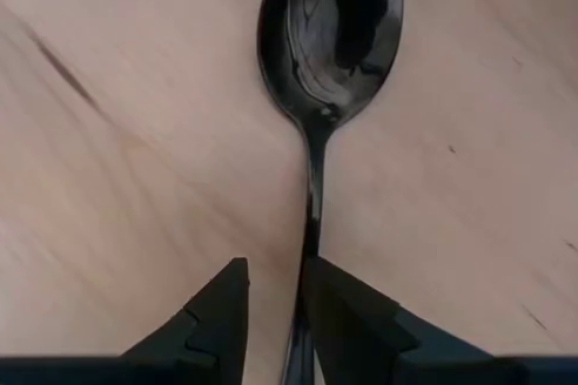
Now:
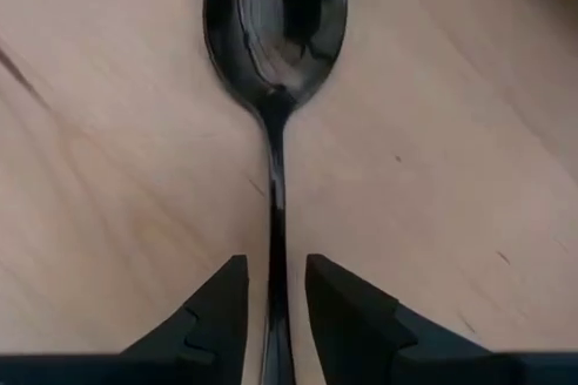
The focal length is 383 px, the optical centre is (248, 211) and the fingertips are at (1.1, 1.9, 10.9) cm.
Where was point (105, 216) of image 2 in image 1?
[162, 220]
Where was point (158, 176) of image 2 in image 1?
[212, 183]
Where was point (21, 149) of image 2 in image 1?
[79, 157]
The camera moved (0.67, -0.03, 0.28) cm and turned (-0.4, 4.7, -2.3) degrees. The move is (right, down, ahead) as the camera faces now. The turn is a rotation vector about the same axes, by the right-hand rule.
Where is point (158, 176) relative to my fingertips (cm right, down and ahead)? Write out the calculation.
In image 1: (212, 183)
Lens distortion: small
Without the rotation = (212, 183) rotated by (0.4, -4.7, 2.3) degrees = (181, 178)
Disparity in x = 181 - 158 = 23 px
Pixels from centre = 181 - 248 = -67 px
Depth = (focal length × move right - pixels from centre × move ahead) / disparity = (383 × 0.67 - (-67) × 0.28) / 23 = (256.61 - (-18.76)) / 23 = 275.37 / 23 = 12.0 cm
Right of the camera = (x - centre x) × depth / focal length = (158 - 248) × 12.0 / 383 = -2.8 cm
Down from the camera = (y - centre y) × depth / focal length = (176 - 211) × 12.0 / 383 = -1.1 cm
From the fingertips = (right, down, depth) - fingertips = (-2.8, -1.1, 12.0) - (1.1, 1.9, 10.9) = (-3.9, -3.0, 1.1) cm
Between the fingers? no
